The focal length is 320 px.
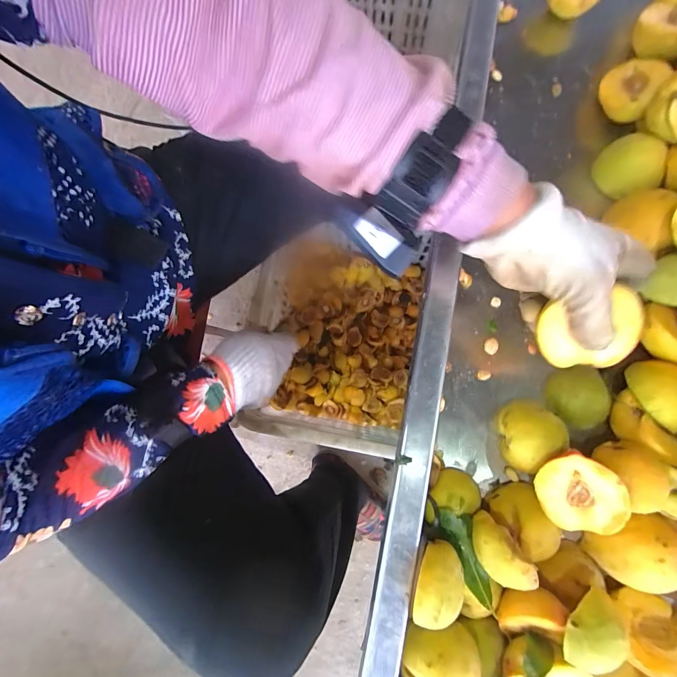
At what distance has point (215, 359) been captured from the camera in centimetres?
33.0

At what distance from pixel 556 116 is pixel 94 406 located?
23.95 inches

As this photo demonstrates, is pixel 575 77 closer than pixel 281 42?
No

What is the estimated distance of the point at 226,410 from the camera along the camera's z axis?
334 mm

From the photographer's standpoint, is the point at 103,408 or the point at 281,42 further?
the point at 103,408

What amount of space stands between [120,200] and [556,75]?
20.90 inches

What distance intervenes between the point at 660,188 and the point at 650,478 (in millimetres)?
282

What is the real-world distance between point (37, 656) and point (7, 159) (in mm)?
1054

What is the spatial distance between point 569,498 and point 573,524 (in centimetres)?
2.0

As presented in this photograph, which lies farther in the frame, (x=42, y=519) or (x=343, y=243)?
(x=343, y=243)

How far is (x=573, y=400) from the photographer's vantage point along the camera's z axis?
0.302 meters

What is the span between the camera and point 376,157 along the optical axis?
0.203 metres

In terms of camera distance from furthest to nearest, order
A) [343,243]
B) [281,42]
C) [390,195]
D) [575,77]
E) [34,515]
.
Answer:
[343,243] → [575,77] → [34,515] → [390,195] → [281,42]

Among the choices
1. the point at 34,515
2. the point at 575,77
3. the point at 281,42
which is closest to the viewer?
the point at 281,42

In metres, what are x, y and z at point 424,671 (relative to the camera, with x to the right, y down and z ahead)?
(0.067, 0.258, 0.248)

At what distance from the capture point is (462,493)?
29.0 cm

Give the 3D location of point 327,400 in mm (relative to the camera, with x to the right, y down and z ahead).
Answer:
(-21, 113, 589)

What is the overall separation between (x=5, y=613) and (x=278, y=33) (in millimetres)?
1193

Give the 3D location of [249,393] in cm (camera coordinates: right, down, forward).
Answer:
(-9.9, 6.1, 35.6)

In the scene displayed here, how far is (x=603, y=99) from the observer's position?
371 millimetres

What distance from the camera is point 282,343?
39.0 centimetres

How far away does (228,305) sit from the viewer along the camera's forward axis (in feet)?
2.622

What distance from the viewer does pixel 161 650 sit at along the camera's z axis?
688 mm
